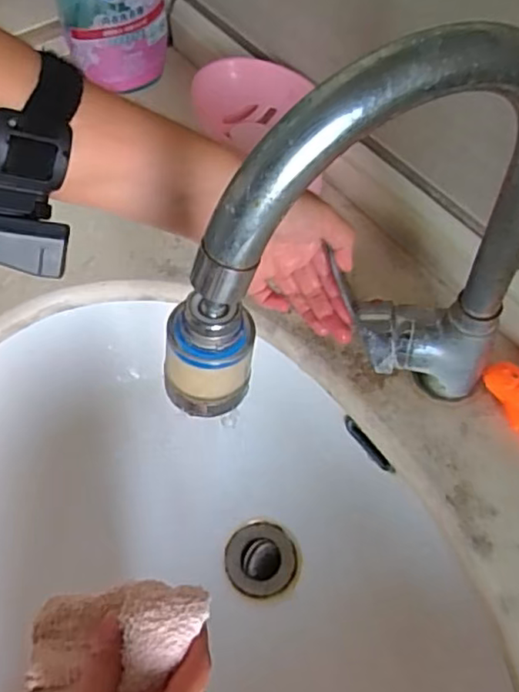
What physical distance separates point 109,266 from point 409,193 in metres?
0.256

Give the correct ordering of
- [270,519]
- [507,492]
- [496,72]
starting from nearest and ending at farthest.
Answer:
[496,72] < [507,492] < [270,519]

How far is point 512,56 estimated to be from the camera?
205 millimetres

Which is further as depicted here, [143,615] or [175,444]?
[175,444]

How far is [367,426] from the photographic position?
449 millimetres

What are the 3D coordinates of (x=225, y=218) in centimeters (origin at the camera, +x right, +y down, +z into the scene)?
(-1.2, -4.4, 21.3)

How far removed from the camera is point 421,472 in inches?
16.68

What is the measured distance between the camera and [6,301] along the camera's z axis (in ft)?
1.635

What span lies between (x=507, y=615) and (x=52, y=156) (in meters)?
0.362

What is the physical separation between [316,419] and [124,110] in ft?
1.115

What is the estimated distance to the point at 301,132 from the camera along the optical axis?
0.196 metres

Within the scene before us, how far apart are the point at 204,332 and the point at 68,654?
21.6 cm

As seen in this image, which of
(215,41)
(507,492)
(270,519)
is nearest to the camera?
(507,492)

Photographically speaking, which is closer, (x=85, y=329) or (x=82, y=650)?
(x=82, y=650)

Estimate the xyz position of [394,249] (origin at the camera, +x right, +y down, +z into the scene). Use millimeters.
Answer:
(115, -82, 519)

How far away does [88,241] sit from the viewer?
530 mm

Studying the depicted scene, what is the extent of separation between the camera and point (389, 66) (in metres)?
0.192

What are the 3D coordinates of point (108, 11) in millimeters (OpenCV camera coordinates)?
(-140, -310, 562)

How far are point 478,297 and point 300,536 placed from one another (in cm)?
28.5

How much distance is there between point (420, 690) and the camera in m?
0.437

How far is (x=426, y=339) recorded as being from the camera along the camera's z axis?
1.337 feet

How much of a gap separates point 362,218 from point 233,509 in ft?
0.924
